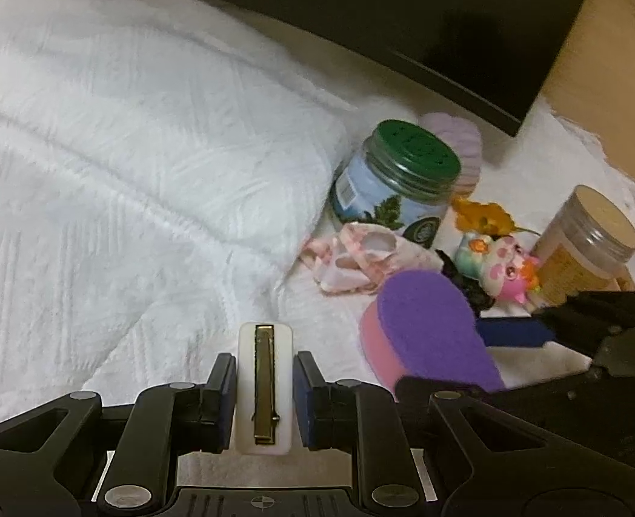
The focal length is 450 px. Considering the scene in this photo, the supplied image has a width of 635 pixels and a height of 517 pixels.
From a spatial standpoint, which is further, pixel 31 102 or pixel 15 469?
pixel 31 102

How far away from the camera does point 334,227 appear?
1.079 ft

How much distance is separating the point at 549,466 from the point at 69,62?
407 mm

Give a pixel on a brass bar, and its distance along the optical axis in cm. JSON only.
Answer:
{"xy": [264, 382], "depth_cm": 13.5}

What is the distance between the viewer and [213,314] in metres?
0.24

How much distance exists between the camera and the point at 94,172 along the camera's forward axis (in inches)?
10.97

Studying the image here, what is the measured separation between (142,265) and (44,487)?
209 millimetres

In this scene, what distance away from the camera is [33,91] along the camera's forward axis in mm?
297

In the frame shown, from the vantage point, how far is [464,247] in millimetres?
334

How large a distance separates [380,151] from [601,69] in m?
0.38

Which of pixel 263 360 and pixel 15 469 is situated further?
pixel 263 360

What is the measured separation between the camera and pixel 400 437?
0.08 meters

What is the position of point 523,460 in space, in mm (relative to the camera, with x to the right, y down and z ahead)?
(37, 35, 69)

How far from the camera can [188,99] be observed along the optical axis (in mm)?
326

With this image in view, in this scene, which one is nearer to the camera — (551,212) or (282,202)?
(282,202)

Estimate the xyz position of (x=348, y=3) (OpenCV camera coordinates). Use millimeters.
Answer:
(34, -236, 375)

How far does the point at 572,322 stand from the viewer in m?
0.22

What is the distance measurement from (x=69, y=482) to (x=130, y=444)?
1.4cm
